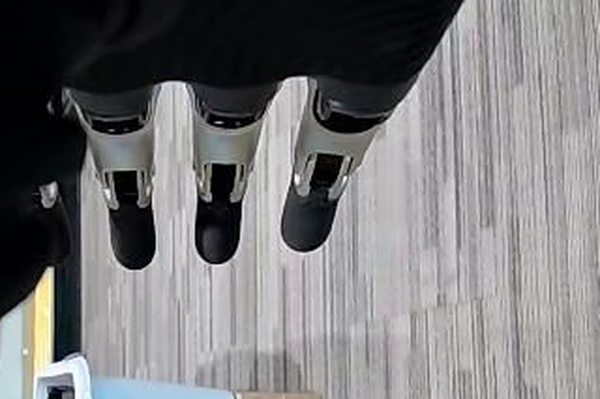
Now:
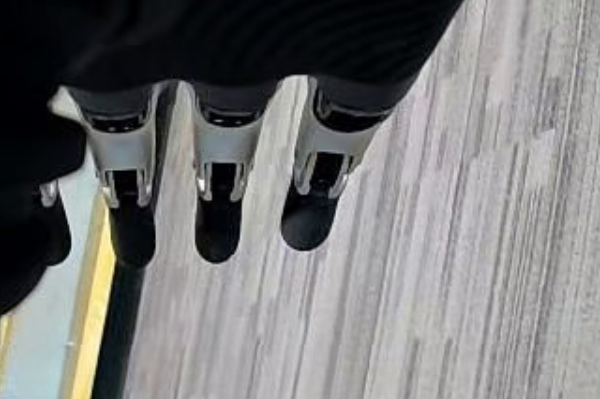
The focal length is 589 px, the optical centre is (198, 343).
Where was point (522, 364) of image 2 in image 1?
[347, 264]
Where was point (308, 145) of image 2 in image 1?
on the gripper
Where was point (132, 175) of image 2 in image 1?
on the gripper
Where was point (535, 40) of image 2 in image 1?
hidden
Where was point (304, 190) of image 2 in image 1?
on the gripper
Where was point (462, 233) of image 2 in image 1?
hidden
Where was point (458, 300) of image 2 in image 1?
hidden
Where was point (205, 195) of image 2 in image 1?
on the gripper
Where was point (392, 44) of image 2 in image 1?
on the gripper
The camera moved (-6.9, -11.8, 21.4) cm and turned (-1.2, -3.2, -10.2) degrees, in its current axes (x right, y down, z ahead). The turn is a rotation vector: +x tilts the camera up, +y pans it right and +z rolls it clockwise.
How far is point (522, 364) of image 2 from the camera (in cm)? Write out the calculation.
Same point in image 1: (347, 264)
Lens distortion: small
With the camera's turn undone = (347, 264) rotated by (1.2, 3.2, 10.2) degrees = (396, 281)
Parallax in x = 396 - 522 = -126 px
Pixels from centre = 396 - 198 = 198 px
Depth = (focal length * move right - pixels from centre * move ahead) / parallax = (589 * (-6.9) - 198 * 21.4) / (-126) = (-4064.1 - 4237.2) / (-126) = -8301.3 / (-126) = 65.9 cm
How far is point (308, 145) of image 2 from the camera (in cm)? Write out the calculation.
Same point in image 1: it moves with the camera, so can't triangulate
Depth by eye ~ 14.0 cm
